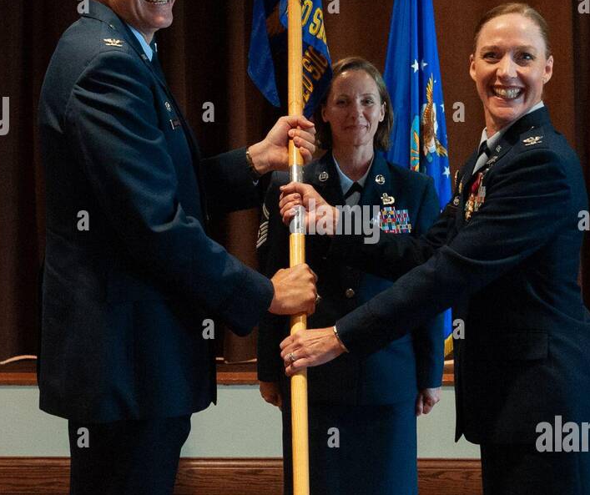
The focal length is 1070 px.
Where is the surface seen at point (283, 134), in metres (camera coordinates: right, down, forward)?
(-0.03, -0.28, 2.62)

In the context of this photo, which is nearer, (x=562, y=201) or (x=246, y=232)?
(x=562, y=201)

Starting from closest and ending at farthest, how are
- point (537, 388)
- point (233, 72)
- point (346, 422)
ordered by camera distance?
point (537, 388)
point (346, 422)
point (233, 72)

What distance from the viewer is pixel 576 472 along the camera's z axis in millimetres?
1998

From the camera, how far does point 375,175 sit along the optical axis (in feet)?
9.82

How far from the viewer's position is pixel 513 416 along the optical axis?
2037 millimetres

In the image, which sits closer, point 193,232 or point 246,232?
point 193,232

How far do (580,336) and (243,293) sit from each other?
2.23 feet

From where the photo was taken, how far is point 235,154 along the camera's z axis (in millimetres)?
2767

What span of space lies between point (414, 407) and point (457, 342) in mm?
728

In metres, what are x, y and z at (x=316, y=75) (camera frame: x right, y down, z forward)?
(0.06, -0.48, 2.99)

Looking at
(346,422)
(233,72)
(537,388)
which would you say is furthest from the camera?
(233,72)

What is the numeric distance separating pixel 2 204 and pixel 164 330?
3258 mm

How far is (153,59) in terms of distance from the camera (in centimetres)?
233

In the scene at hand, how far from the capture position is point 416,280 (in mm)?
2193

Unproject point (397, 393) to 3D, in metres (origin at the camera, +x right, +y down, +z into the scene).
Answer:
(0.28, 0.40, 2.88)

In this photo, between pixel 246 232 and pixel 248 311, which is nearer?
pixel 248 311

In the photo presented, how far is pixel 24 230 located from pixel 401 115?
206 cm

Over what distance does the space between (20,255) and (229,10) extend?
1560 mm

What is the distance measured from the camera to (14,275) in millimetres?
5213

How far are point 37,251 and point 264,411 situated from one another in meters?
1.43

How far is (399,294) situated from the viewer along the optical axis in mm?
2217

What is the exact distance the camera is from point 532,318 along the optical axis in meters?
2.07
